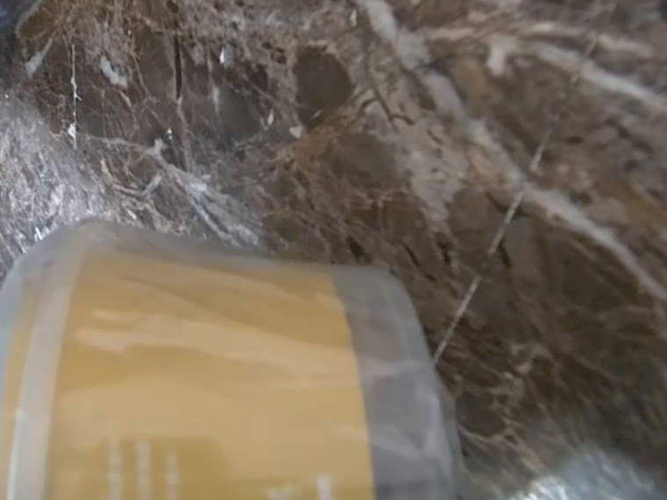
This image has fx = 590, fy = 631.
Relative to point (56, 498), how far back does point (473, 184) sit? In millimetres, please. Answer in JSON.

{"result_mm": 52}

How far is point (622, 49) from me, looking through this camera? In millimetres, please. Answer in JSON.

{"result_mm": 103}

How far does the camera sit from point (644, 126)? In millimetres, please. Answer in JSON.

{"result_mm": 104}

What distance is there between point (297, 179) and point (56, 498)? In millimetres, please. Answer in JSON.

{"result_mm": 90}

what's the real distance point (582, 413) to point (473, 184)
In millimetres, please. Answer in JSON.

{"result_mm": 41}

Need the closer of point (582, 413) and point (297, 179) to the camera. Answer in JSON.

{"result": "point (582, 413)"}

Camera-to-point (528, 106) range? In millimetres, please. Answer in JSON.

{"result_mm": 112}

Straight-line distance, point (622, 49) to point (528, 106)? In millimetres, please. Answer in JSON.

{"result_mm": 16}

